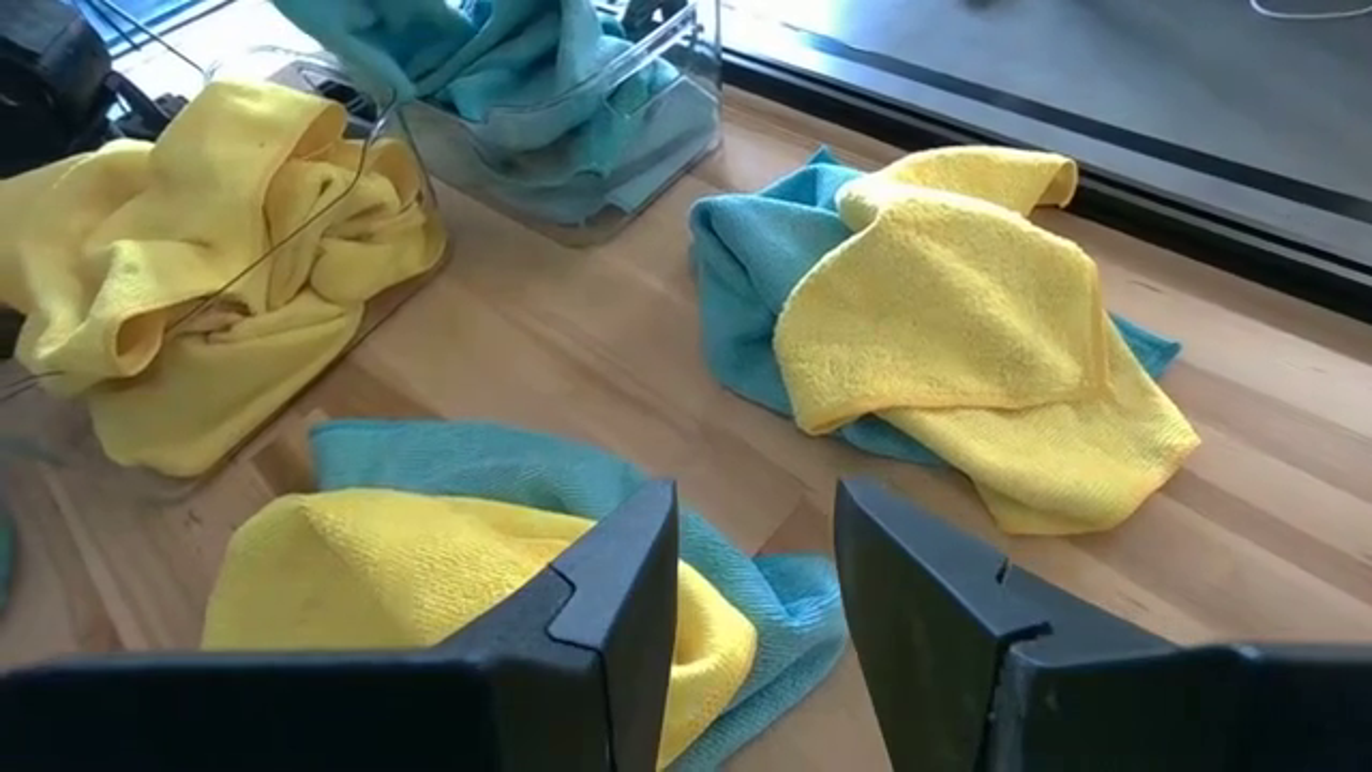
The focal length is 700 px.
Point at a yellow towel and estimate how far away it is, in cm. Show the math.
Pixel: (946, 331)
Edges: (809, 432), (1100, 300)
Apparent size = √((1100 - 809)² + (432 - 300)²) = 320 px
Physical size ≈ 14.1 cm
Distance = focal length · physical size / apparent size = 700 · 14.1 / 320 = 30.8 cm
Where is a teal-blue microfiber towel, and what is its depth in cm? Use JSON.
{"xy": [498, 462], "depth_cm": 31.8}
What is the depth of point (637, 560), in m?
0.075
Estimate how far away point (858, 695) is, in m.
0.266
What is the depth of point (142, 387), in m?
0.344
